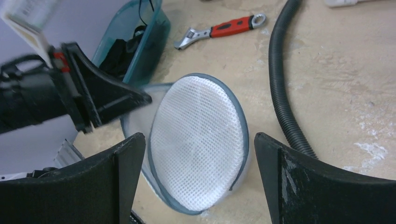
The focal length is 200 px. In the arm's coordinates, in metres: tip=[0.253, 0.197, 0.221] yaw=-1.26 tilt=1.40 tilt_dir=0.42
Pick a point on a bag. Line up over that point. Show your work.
Bag: at (198, 140)
Spot straight below the gripper: (240, 157)
Gap right in the image: about -0.052 m
Gap up in the image: about 0.029 m
Image right, in the arm's axes = (cos(yaw), sin(yaw)) = (cos(-1.26), sin(-1.26)) = (0.306, -0.952)
Image up, in the arm's axes = (-sin(yaw), cos(yaw)) = (0.952, 0.306)
Move = gap right * image right + gap up * image up = -0.052 * (0.306, -0.952) + 0.029 * (0.952, 0.306) = (0.012, 0.058) m
New position = tip + move = (0.253, 0.197) + (0.012, 0.058) = (0.265, 0.255) m
Distance to move = sqrt(0.012^2 + 0.058^2) = 0.059 m
Lined up to begin with (within 0.02 m)? 0.059 >= 0.02, so no
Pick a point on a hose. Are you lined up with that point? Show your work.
Hose: at (277, 84)
Spot straight below the gripper: (240, 157)
Gap right in the image: about 0.030 m
Gap up in the image: about 0.145 m
Image right, in the arm's axes = (cos(yaw), sin(yaw)) = (cos(-1.26), sin(-1.26)) = (0.306, -0.952)
Image up, in the arm's axes = (-sin(yaw), cos(yaw)) = (0.952, 0.306)
Move = gap right * image right + gap up * image up = 0.030 * (0.306, -0.952) + 0.145 * (0.952, 0.306) = (0.147, 0.016) m
New position = tip + move = (0.253, 0.197) + (0.147, 0.016) = (0.400, 0.213) m
Distance to move = sqrt(0.147^2 + 0.016^2) = 0.148 m
Lined up (within 0.02 m)? 0.148 >= 0.02, so no
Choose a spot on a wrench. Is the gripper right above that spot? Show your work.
Wrench: at (219, 30)
Spot straight below the gripper: (240, 157)
Gap right in the image: about -0.068 m
Gap up in the image: about 0.334 m
Image right, in the arm's axes = (cos(yaw), sin(yaw)) = (cos(-1.26), sin(-1.26)) = (0.306, -0.952)
Image up, in the arm's axes = (-sin(yaw), cos(yaw)) = (0.952, 0.306)
Move = gap right * image right + gap up * image up = -0.068 * (0.306, -0.952) + 0.334 * (0.952, 0.306) = (0.297, 0.167) m
New position = tip + move = (0.253, 0.197) + (0.297, 0.167) = (0.550, 0.364) m
Distance to move = sqrt(0.297^2 + 0.167^2) = 0.341 m
Lined up (within 0.02 m)? 0.341 >= 0.02, so no
